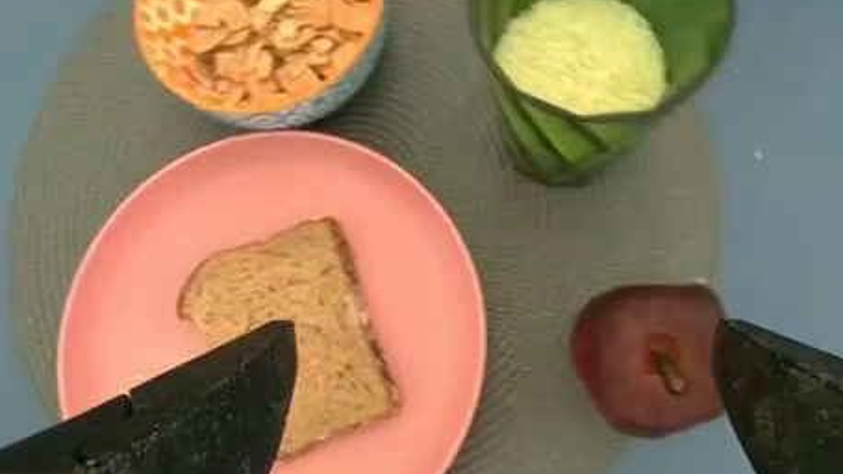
(1) Would shoving the green cup rightward bring it closer to the middle of the picture?
a: no
b: yes
Solution: a
(2) Should a person facing the camera turn left to look at the pink plate at (128, 302)?
a: yes
b: no
Solution: b
(3) Taking image rows numbered from the top, is the row of the dark-red fruit at (647, 358) minus the row of the green cup positive or negative?
a: positive
b: negative
Solution: a
(4) With scissors working up from the picture's bottom, which of the dark-red fruit at (647, 358) or the green cup do they reach first?
a: the dark-red fruit
b: the green cup
Solution: a
(5) Is the green cup inside a full-height crop that spans from the image's right edge to the gripper?
a: yes
b: no
Solution: a
